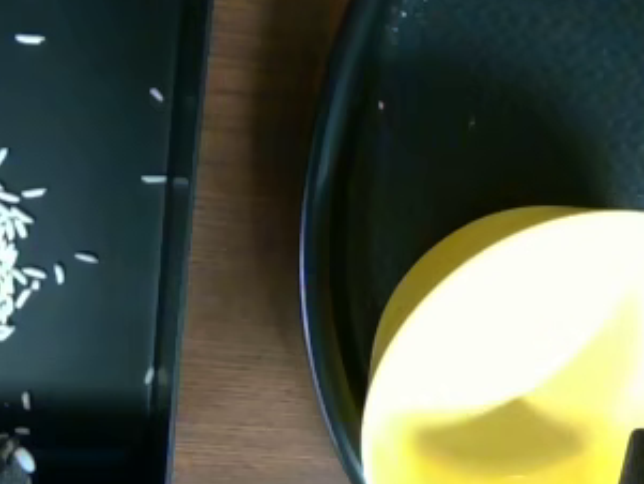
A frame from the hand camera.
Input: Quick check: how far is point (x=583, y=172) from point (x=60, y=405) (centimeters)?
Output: around 18.0 centimeters
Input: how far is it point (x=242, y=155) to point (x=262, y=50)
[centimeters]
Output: around 3.1 centimeters
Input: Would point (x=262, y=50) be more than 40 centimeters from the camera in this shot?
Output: no
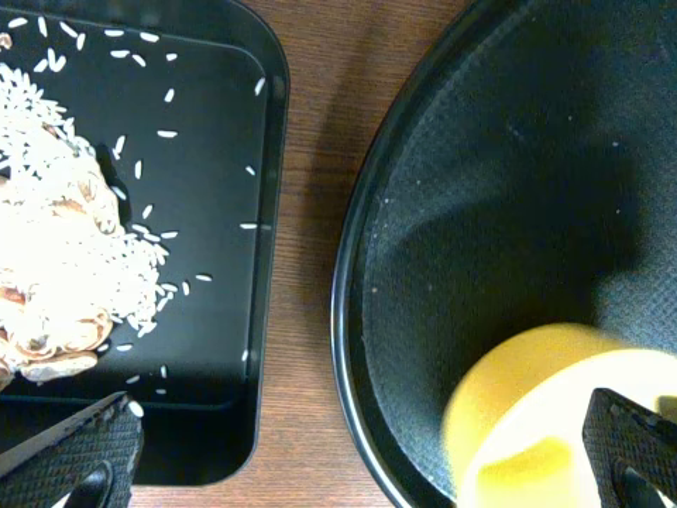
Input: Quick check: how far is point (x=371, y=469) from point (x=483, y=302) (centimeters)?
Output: around 10.0 centimeters
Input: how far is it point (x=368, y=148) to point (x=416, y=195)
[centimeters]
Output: around 3.0 centimeters
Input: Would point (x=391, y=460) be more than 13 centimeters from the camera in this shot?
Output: yes
